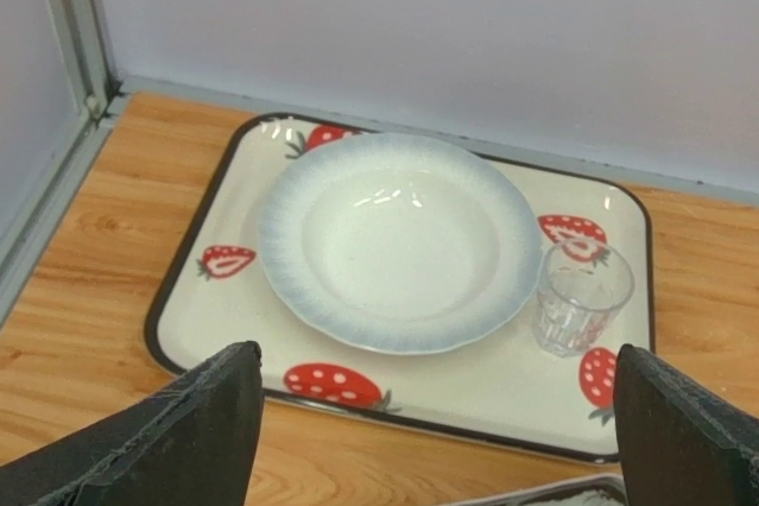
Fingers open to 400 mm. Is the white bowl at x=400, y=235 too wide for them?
No
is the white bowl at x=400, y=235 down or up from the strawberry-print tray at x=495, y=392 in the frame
Up
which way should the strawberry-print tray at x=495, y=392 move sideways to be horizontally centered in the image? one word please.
Left
